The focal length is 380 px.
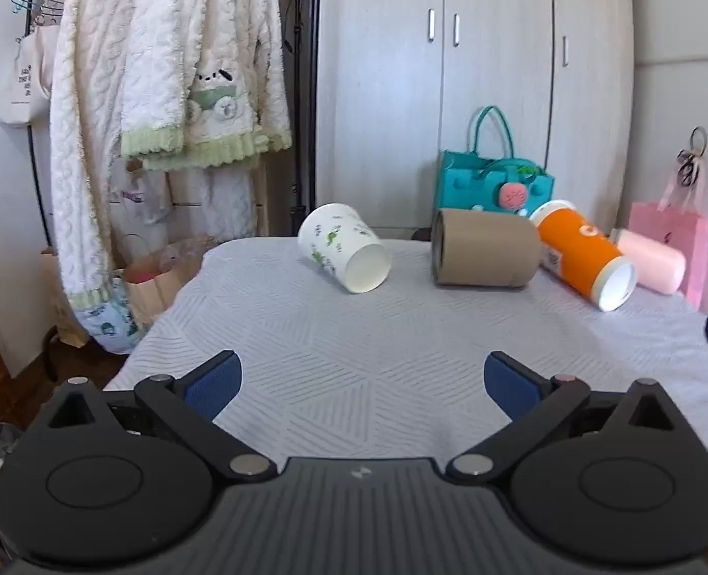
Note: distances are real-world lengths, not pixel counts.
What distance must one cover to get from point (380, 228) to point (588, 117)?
75.1cm

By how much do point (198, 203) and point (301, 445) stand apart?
118.1 centimetres

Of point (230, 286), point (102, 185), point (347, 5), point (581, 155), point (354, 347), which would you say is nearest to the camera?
point (354, 347)

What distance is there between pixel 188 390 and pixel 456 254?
28.3 centimetres

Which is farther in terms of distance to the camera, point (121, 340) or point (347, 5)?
point (121, 340)

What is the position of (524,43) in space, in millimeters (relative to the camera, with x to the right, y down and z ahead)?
(487, -689, 838)

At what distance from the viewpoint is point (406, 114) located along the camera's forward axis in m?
0.950

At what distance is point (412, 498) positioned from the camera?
5.1 centimetres

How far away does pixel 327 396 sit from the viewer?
0.769 feet

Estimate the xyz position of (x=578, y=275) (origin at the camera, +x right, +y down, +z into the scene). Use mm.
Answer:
(237, -10, 353)

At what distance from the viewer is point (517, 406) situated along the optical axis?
0.113m

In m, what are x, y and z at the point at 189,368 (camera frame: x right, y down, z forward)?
(-0.115, 0.059, 0.247)

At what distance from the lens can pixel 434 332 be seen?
0.301 metres

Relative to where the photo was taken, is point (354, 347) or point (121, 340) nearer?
point (354, 347)

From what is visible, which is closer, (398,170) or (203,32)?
(203,32)

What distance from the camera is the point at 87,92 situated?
1.957 ft

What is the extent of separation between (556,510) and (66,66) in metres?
0.931

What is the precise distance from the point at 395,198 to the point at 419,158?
0.444 feet

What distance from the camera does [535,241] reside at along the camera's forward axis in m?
0.334

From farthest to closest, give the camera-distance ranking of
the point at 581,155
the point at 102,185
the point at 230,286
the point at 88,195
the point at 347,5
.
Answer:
1. the point at 581,155
2. the point at 347,5
3. the point at 102,185
4. the point at 88,195
5. the point at 230,286

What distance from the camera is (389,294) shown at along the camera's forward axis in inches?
14.07

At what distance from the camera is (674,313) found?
32.0 cm

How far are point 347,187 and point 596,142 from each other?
806 millimetres
